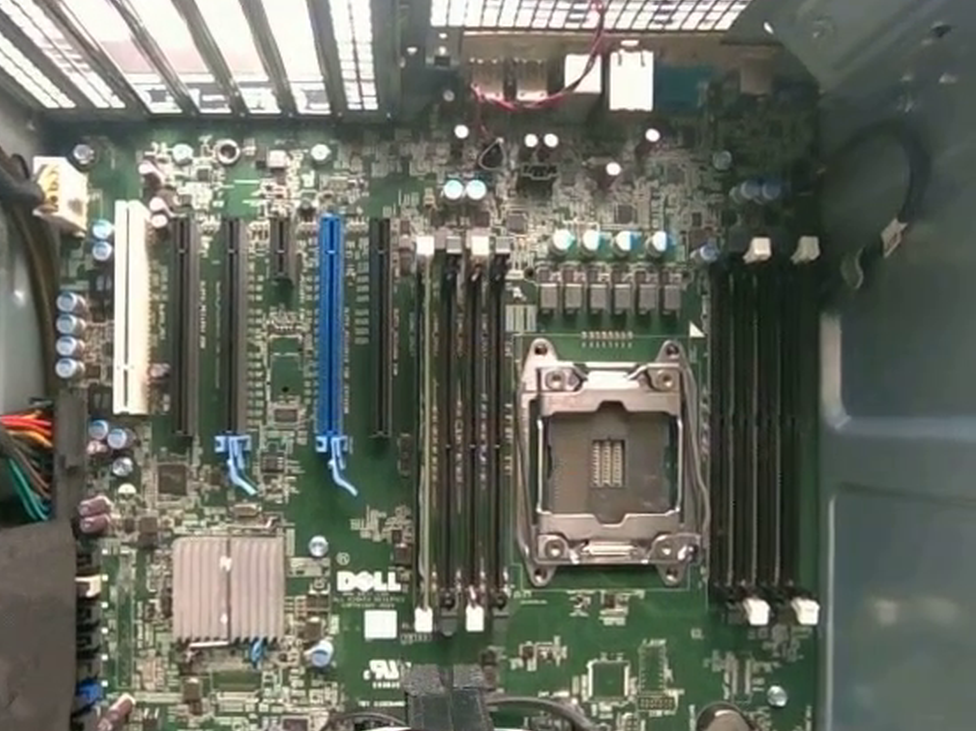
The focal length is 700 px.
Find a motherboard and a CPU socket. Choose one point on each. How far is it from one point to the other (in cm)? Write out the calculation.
Motherboard: at (417, 392), depth ≈ 29.3 cm
CPU socket: at (606, 449), depth ≈ 29.2 cm
Difference in the image plane ≈ 8.3 cm
Depth difference = 29.3 − 29.2 = 0.1 cm
Total distance = √(difference in the image plane² + depth difference²) = √(8.3² + 0.1²) = 8.3 cm
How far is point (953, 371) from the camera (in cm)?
22.8
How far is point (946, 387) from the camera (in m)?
0.231
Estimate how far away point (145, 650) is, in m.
0.291
